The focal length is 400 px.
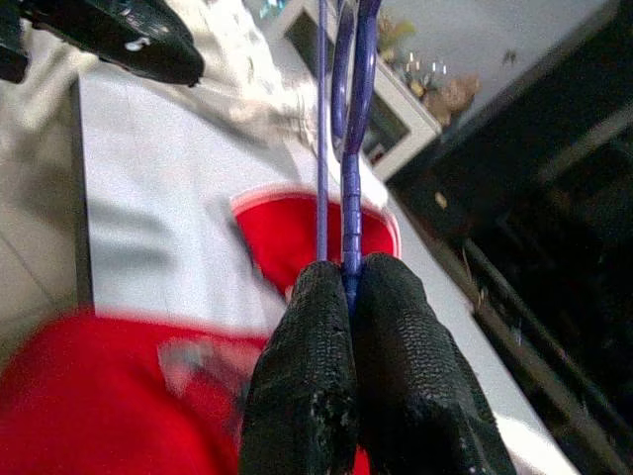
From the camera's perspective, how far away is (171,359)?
0.199m

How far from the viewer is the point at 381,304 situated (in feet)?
0.248

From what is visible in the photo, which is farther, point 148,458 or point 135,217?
point 135,217

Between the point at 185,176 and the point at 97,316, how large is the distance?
181 mm

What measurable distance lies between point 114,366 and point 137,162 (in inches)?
7.34

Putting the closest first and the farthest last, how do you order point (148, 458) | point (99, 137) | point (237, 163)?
1. point (148, 458)
2. point (99, 137)
3. point (237, 163)

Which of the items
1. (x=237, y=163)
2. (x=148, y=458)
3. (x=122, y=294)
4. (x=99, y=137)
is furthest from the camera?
(x=237, y=163)

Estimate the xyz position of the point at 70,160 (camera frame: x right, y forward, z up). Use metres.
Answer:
(-0.178, 0.293, 0.053)

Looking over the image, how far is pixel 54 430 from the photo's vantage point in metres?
0.162

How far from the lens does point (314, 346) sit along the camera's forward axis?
6.3 centimetres

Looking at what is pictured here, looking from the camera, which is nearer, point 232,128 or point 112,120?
point 112,120

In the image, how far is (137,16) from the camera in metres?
0.166

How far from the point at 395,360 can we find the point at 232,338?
0.214 m

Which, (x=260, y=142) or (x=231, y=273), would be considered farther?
(x=260, y=142)

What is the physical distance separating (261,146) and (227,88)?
11.3cm

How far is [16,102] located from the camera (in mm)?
337

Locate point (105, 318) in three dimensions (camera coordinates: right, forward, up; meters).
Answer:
(-0.106, 0.204, -0.043)

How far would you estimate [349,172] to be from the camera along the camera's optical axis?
0.102 metres

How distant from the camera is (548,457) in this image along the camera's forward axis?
0.523 metres

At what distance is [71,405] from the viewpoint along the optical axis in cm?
17.0

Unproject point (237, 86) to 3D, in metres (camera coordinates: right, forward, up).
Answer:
(-0.086, 0.449, 0.165)

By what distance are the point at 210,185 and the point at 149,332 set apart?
0.195m
